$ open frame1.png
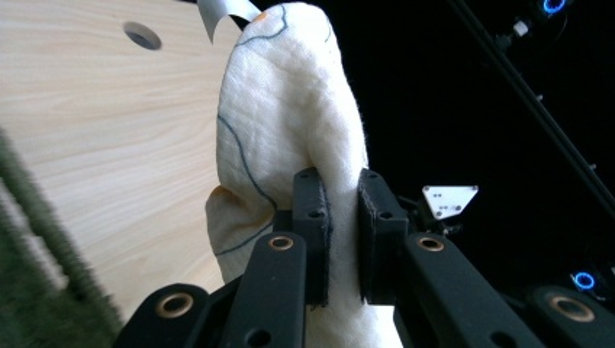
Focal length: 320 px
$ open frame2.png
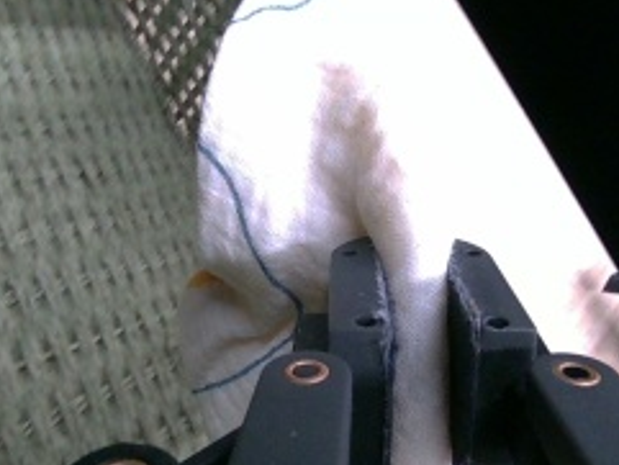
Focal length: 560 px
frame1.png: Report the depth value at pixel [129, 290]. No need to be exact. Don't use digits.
twenty-five centimetres

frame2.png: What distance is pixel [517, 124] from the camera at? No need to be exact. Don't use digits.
sixty-four centimetres

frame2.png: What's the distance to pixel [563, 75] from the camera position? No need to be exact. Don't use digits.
one hundred forty-two centimetres

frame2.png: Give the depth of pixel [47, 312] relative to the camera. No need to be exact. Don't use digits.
twenty-three centimetres

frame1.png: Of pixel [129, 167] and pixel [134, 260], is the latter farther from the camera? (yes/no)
no

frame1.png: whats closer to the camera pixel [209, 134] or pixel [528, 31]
pixel [209, 134]

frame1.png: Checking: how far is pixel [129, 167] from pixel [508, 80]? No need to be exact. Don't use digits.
one hundred thirty-three centimetres

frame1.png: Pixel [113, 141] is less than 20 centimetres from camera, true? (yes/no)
no

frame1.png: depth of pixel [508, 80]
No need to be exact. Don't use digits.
one hundred nineteen centimetres

